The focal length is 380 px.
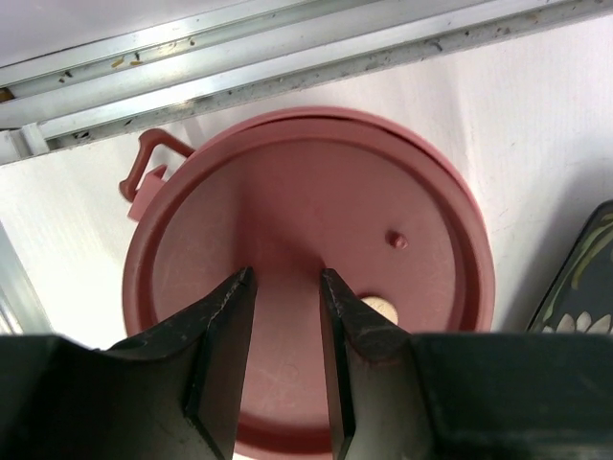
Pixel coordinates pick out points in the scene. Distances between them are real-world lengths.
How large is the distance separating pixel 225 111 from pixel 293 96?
0.037 metres

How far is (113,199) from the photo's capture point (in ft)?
0.697

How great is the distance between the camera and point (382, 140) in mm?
132

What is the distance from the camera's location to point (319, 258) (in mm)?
151

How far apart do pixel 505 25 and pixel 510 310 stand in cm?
16.5

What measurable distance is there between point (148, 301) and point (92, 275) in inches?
3.89

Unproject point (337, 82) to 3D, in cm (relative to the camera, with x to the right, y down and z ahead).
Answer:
(2.0, -7.8, 19.3)

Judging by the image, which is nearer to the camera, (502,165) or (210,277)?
(210,277)

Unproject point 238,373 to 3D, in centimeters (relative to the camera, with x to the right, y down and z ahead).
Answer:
(-1.8, 4.2, 11.2)

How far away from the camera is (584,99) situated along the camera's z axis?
0.194 metres

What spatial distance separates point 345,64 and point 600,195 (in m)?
0.161

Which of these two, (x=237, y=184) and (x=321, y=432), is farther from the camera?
(x=321, y=432)

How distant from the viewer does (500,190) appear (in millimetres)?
209

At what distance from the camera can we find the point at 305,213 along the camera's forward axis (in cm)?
14.5

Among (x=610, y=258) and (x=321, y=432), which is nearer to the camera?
(x=321, y=432)

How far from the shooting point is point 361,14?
21.9 centimetres

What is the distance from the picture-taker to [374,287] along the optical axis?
154 millimetres
